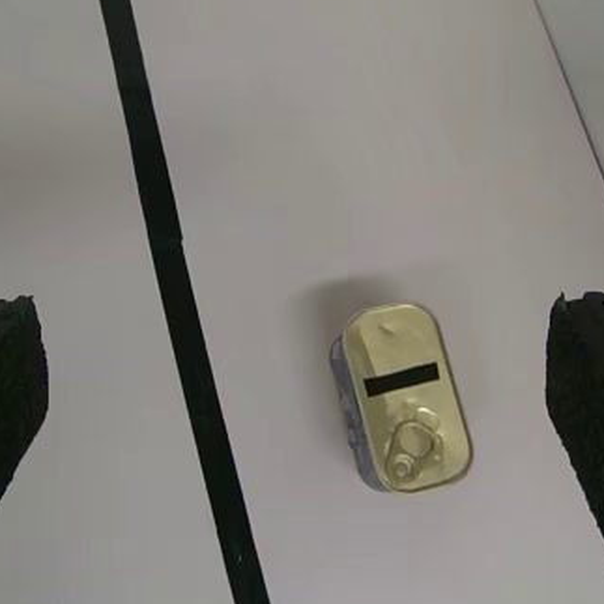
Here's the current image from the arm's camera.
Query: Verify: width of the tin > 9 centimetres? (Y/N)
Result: N
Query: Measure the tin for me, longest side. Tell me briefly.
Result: Measured end to end, the tin is approximately 10.0 centimetres.
